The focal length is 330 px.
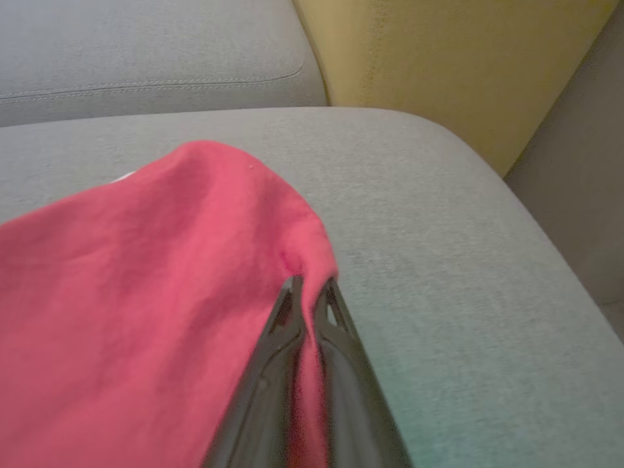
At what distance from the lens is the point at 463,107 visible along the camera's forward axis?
16.52 inches

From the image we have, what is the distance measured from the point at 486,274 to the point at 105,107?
45.3cm

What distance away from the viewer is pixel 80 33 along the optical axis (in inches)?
17.80

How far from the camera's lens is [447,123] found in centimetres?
43.4

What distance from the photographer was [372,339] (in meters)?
0.166

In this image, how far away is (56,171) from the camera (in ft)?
0.766

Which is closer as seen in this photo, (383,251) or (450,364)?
(450,364)

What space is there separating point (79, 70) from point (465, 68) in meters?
0.465

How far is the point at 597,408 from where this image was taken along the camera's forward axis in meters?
0.159

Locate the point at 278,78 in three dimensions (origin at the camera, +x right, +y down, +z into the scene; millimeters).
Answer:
(-46, -209, 455)

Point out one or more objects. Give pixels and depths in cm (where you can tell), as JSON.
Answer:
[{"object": "grey cushion", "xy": [444, 259], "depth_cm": 21.0}, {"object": "folded red garment", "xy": [101, 292]}]

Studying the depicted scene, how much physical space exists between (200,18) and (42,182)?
42.6 cm

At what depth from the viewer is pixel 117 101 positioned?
40.7 cm

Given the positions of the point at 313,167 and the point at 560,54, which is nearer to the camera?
the point at 313,167

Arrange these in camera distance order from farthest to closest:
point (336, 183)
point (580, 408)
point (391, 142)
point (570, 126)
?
point (570, 126) → point (391, 142) → point (336, 183) → point (580, 408)

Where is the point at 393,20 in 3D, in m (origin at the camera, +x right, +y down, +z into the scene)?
(0.086, -0.224, 0.356)

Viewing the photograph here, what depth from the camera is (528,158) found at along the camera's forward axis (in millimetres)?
525

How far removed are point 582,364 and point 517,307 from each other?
1.73 inches
